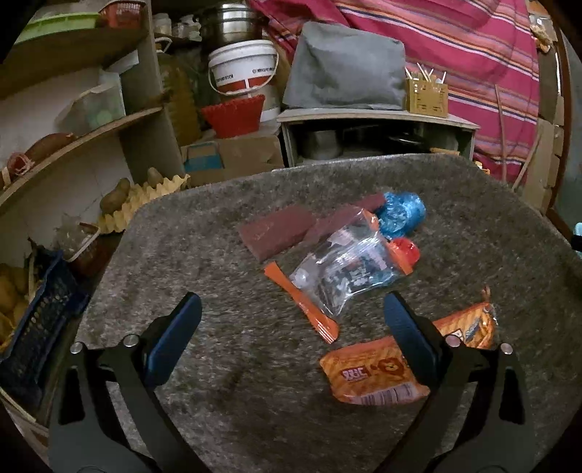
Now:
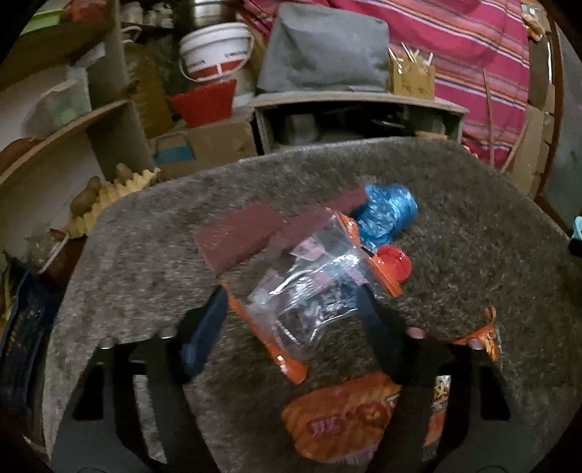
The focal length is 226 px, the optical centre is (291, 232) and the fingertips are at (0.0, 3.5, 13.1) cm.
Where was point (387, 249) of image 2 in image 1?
[401, 240]
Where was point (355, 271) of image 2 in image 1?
[377, 254]
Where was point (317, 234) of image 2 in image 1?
[347, 226]
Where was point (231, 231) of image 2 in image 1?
[273, 226]
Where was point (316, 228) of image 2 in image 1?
[345, 222]
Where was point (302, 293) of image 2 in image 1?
[336, 271]
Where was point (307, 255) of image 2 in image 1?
[339, 241]
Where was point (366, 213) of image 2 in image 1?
[384, 213]
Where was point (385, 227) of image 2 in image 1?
[399, 224]
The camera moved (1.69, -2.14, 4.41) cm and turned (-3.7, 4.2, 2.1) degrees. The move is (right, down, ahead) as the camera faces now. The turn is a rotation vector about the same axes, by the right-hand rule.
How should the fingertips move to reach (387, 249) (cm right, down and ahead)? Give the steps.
Match in image 1: (401, 240)
Lens distortion: small
With the camera's turn undone = (401, 240) rotated by (3.7, -4.2, -2.1) degrees = (381, 222)
Parallax in y = 222 - 249 = -27 px
Pixels from centre = 222 - 232 = -10 px
Depth = (focal length × move down - pixels from centre × move ahead) / parallax = (226 × (-2.14) - (-10) × 4.41) / (-27) = (-483.64 - (-44.1)) / (-27) = -439.54 / (-27) = 16.3 cm
Right of the camera ≈ 7.5 cm
Down from the camera ≈ 1.3 cm
Offset = (right, down, depth) - fingertips = (7.5, 1.3, 16.3) - (0.0, 3.5, 13.1) = (7.5, -2.2, 3.2) cm
Between the fingers? no
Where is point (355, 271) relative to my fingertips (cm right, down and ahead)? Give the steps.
Match in image 1: (377, 254)
Lens distortion: small
With the camera's turn undone = (377, 254) rotated by (3.7, -4.2, -2.1) degrees = (359, 236)
Parallax in y = 236 - 271 = -35 px
Pixels from centre = 236 - 232 = 4 px
Depth = (focal length × move down - pixels from centre × move ahead) / parallax = (226 × (-2.14) - 4 × 4.41) / (-35) = (-483.64 - 17.64) / (-35) = -501.28 / (-35) = 14.3 cm
Right of the camera ≈ 4.2 cm
Down from the camera ≈ 2.6 cm
Offset = (right, down, depth) - fingertips = (4.2, 2.6, 14.3) - (0.0, 3.5, 13.1) = (4.2, -0.9, 1.2) cm
Between the fingers? maybe
